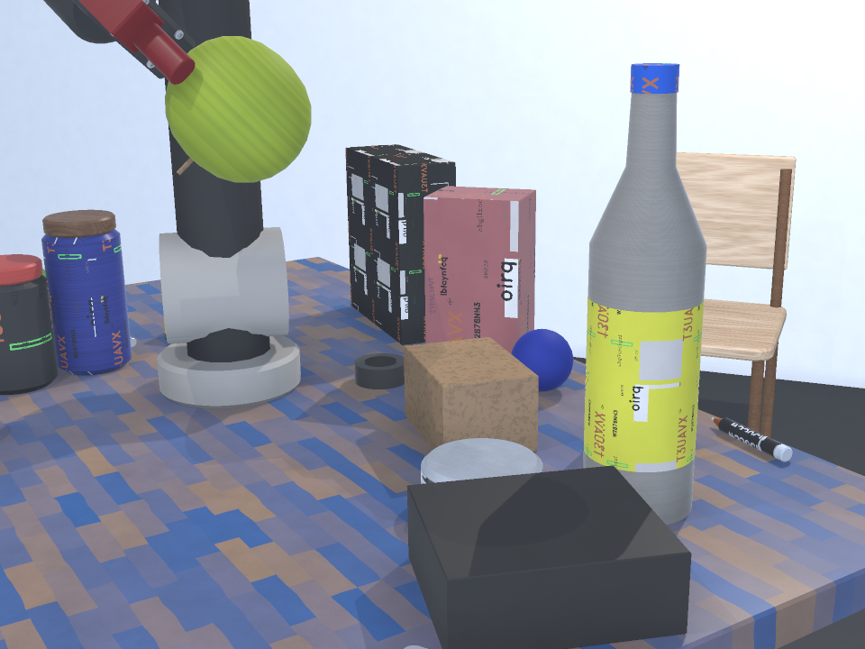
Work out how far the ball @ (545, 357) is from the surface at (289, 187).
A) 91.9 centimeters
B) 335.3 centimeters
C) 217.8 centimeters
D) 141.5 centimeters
B)
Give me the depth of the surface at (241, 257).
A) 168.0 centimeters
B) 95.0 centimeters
B)
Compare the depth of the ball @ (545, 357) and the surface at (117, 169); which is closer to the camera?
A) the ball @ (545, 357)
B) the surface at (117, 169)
A)
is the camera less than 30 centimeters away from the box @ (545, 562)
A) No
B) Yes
A)
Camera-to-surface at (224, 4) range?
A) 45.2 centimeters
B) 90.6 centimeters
B)
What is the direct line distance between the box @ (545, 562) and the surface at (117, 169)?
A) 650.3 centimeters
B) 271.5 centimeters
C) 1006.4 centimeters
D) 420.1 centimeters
D)
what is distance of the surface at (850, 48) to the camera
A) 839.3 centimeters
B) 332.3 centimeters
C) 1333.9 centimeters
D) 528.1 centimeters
B)
